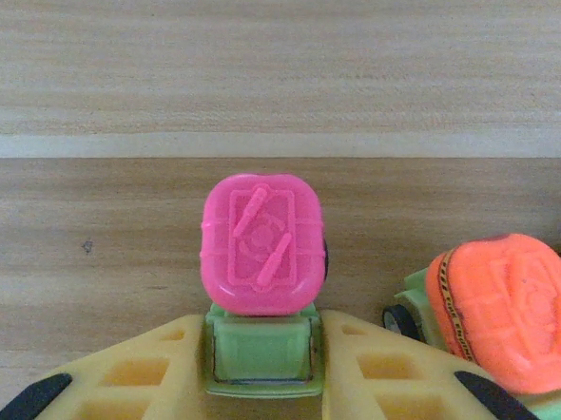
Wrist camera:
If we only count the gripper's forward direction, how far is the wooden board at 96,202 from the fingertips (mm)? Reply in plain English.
The wooden board at 96,202 lies ahead of the gripper tips, along the gripper axis, by 36 millimeters.
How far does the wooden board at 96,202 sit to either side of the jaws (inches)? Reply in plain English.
The TCP must translate sideways to align with the wooden board at 96,202, by 2.1 inches to the left.
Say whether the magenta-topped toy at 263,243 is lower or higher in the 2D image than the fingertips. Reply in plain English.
In the 2D image, the magenta-topped toy at 263,243 appears higher than the fingertips.
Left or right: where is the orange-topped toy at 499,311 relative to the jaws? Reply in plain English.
To center on the orange-topped toy at 499,311, the arm must translate right.
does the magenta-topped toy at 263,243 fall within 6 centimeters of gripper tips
Yes
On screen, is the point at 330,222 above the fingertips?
Yes.
